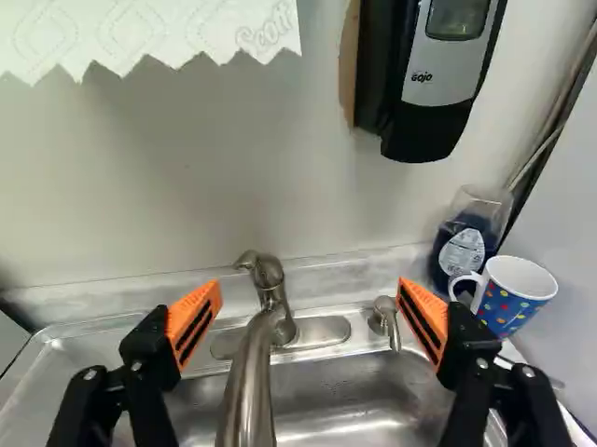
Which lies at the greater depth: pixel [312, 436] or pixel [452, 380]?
Pixel [312, 436].
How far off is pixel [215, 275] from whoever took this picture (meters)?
0.432 meters.
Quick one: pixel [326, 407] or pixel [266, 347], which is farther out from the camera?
Pixel [326, 407].
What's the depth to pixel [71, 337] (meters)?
0.436 meters.
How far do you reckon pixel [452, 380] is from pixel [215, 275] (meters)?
0.407 meters.
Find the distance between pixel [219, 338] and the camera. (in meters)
0.419 meters.
